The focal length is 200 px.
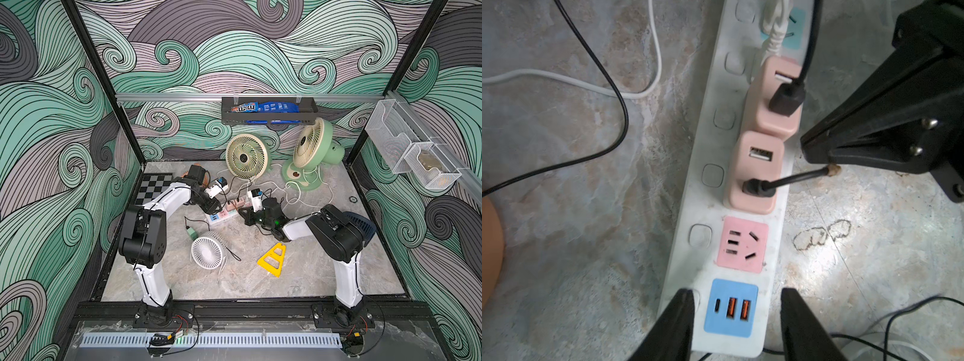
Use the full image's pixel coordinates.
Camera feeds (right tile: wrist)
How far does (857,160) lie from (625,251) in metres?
0.19

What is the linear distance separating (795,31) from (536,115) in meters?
0.21

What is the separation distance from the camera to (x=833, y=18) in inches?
7.76

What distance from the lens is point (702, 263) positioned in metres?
0.14

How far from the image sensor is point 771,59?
0.365 feet

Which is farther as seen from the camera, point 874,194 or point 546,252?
point 874,194

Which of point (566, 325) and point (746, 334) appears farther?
point (566, 325)

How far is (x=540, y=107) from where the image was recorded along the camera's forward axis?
17.3 centimetres

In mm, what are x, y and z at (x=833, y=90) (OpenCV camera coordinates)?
(109, -83, 191)

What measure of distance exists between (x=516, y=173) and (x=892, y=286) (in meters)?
0.33

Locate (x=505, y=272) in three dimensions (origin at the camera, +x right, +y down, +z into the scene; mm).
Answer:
(-162, 65, 162)

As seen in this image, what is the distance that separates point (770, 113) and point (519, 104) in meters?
0.20

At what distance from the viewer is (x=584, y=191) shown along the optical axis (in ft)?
0.56

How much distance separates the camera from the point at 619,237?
0.17m

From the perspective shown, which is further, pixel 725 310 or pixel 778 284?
pixel 778 284

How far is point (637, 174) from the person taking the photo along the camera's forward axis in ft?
0.57

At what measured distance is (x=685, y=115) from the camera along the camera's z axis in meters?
0.18
